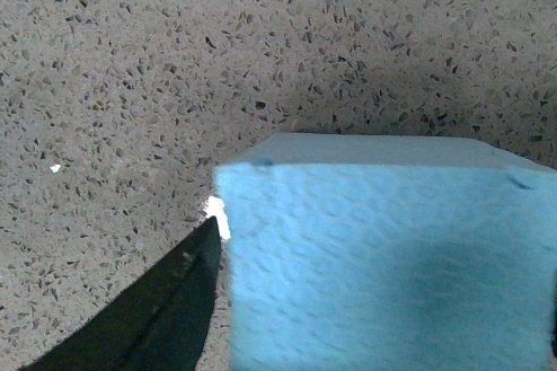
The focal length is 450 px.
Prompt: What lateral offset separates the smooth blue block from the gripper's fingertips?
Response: 0.3 cm right

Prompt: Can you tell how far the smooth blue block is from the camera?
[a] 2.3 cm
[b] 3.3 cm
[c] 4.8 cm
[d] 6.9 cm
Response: d

